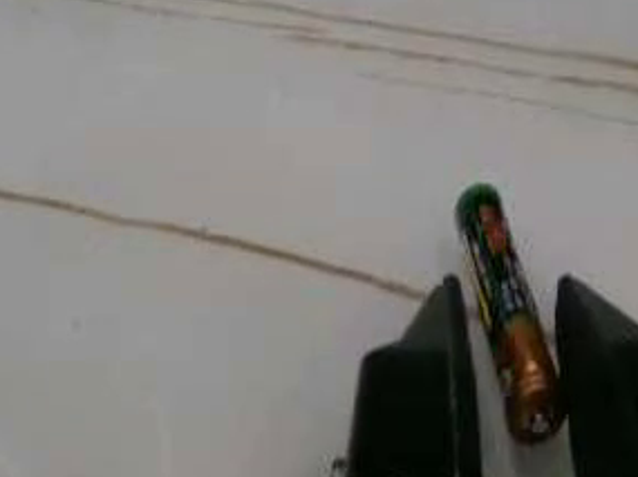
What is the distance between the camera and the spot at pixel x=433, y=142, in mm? That's 157mm.
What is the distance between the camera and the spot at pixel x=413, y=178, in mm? That's 151mm.
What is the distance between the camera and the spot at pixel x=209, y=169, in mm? That's 160mm.
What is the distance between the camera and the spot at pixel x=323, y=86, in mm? That's 174mm.
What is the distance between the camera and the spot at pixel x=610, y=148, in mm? That's 149mm.
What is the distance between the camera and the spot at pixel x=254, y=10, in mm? That's 198mm.
